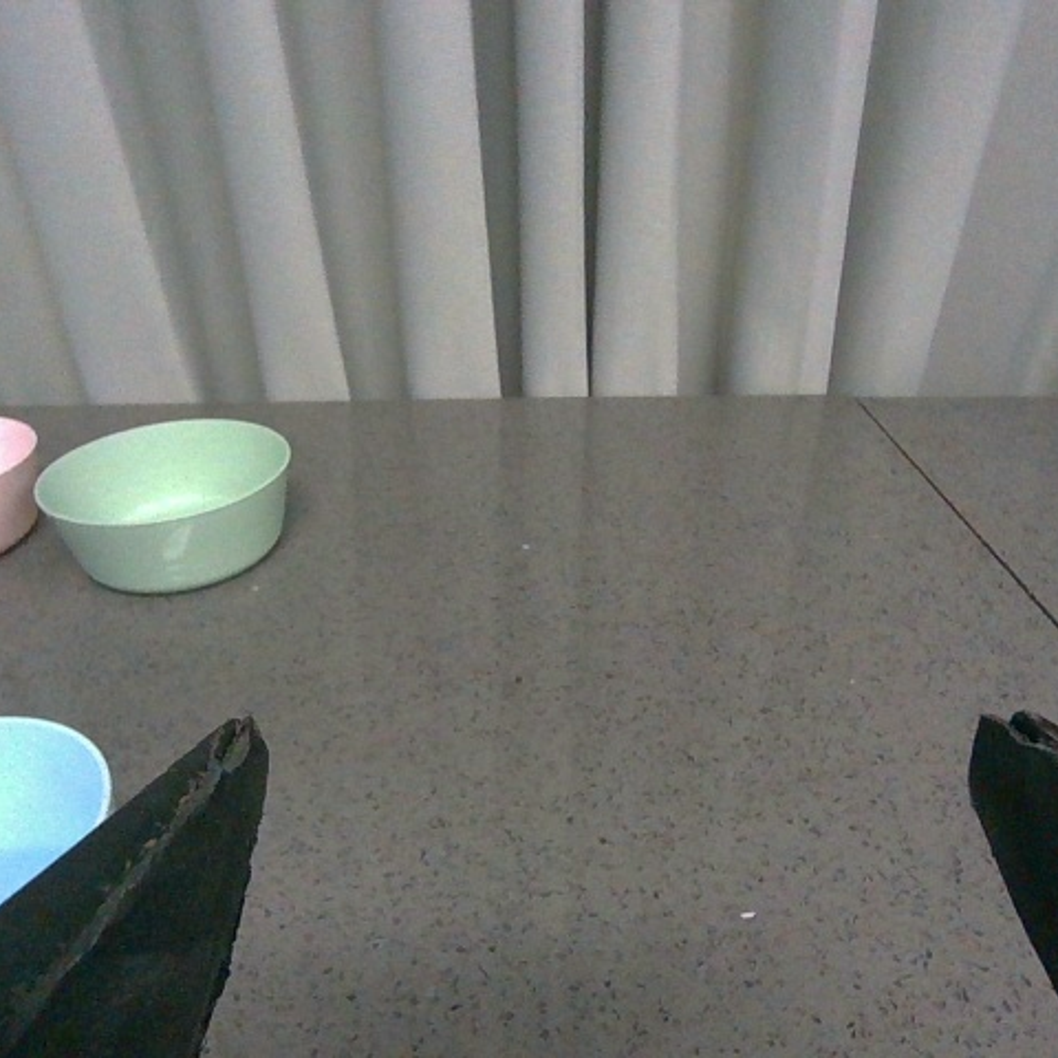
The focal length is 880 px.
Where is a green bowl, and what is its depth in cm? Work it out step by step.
Location: (192, 527)
Opposite edges: (58, 525), (284, 488)
Span in the image = √((284 - 58)² + (525 - 488)²) = 229 px
Real span ≈ 9.8 cm
Depth = focal length · real span / span in the image = 880 · 9.8 / 229 = 37.7 cm
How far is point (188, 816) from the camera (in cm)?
8.0
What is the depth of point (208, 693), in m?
0.347
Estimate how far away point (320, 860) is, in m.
0.275
